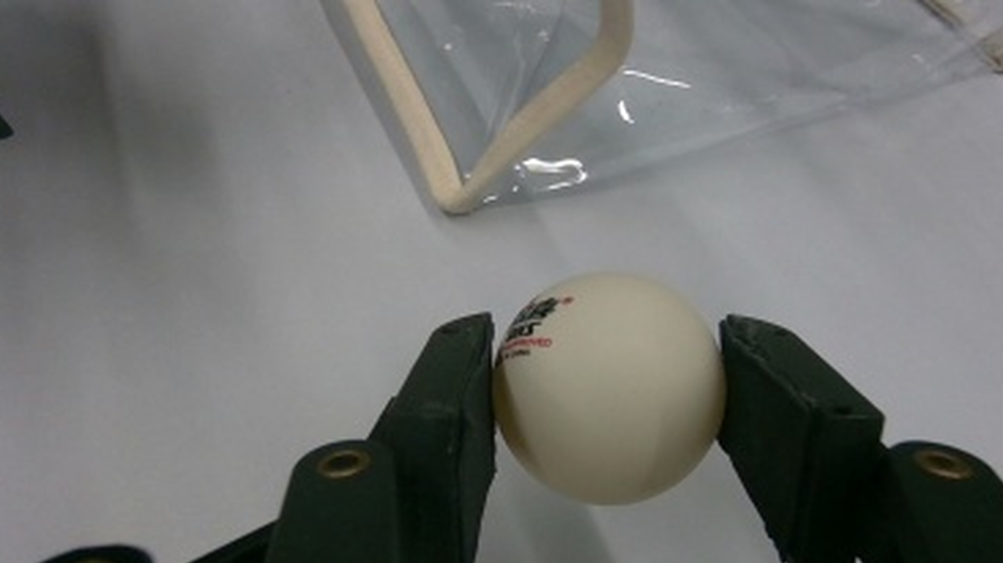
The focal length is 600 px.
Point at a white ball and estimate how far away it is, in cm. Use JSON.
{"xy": [610, 375], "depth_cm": 7.2}
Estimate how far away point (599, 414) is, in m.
0.073
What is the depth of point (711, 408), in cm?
8.1
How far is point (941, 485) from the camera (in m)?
0.061
